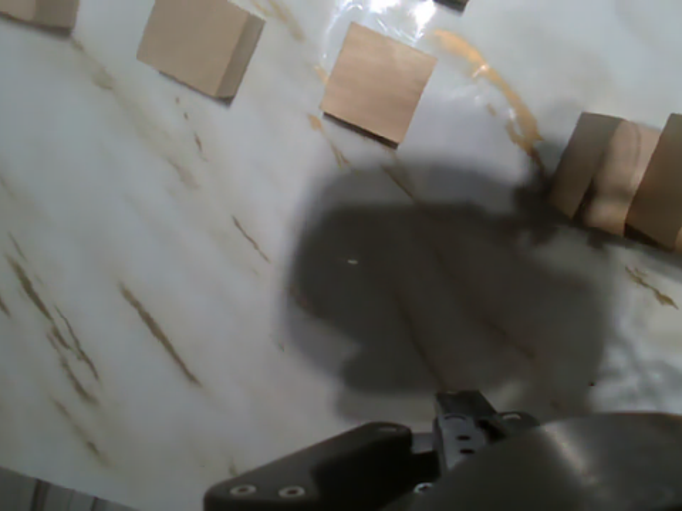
point (x=115, y=480) depth estimate: 0.481 metres
point (x=198, y=50) depth estimate: 0.345 metres
point (x=488, y=317) camera distance: 0.430 metres
point (x=162, y=91) to point (x=115, y=480) dist: 0.286 metres
point (x=162, y=91) observed depth: 0.402 metres
how much farther point (x=199, y=138) is than point (x=634, y=185): 0.071 metres
